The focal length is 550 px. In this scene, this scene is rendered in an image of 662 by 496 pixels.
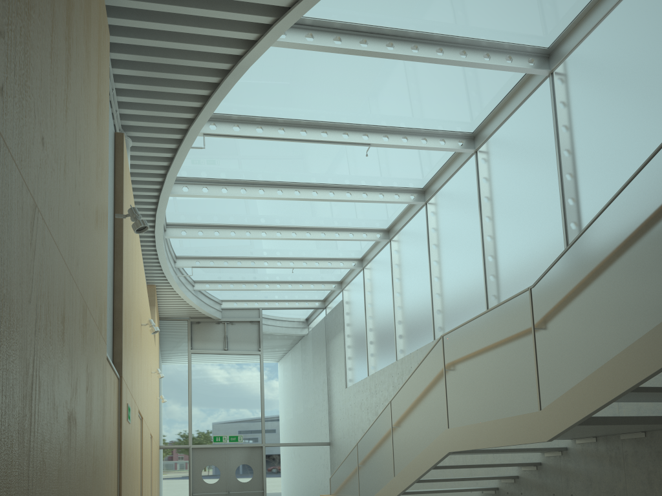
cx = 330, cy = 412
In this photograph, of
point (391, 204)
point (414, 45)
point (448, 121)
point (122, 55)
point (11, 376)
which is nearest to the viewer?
point (11, 376)

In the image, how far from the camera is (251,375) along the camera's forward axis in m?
15.5

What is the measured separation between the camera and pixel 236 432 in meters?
15.2

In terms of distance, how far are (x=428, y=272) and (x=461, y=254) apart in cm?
119

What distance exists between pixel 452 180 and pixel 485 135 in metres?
1.02

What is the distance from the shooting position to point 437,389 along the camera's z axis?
5.98 metres

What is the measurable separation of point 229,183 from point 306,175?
125 cm

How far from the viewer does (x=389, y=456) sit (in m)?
7.34

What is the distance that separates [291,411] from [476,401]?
1076cm

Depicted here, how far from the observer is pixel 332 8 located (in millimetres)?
5519

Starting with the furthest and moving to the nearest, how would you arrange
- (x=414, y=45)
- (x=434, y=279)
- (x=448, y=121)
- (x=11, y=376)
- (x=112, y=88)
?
(x=434, y=279) → (x=448, y=121) → (x=414, y=45) → (x=112, y=88) → (x=11, y=376)

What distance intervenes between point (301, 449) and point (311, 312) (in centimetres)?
404

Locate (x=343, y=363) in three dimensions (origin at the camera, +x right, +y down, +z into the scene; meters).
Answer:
(0.33, -1.28, 14.53)

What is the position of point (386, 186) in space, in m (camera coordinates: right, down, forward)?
(0.97, -3.91, 9.52)

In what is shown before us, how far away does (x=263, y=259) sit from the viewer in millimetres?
12428

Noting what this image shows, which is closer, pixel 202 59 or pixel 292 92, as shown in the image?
pixel 202 59

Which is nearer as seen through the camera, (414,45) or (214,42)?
(214,42)

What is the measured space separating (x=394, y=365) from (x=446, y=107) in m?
4.91

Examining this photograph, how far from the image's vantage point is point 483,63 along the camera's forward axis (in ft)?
20.5

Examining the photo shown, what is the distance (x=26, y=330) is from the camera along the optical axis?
1.53 m

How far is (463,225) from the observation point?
8.54 m

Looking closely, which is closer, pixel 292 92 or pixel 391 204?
pixel 292 92

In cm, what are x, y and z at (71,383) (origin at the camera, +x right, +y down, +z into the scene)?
(-103, -11, 219)
